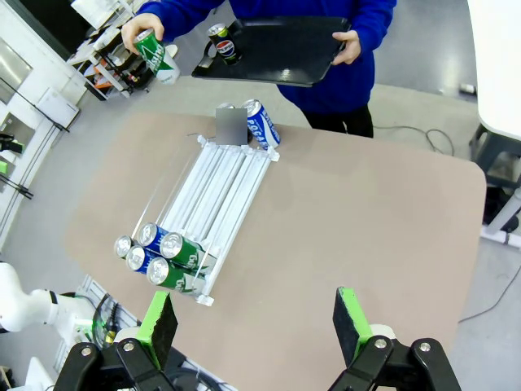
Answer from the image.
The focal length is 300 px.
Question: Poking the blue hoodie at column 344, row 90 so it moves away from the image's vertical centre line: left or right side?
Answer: left

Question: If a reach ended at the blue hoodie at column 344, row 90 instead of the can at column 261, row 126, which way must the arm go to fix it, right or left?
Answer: left

